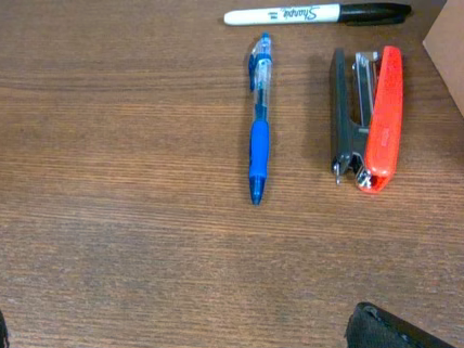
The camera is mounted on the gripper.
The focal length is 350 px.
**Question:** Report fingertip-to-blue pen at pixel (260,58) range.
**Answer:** About 21.3 cm.

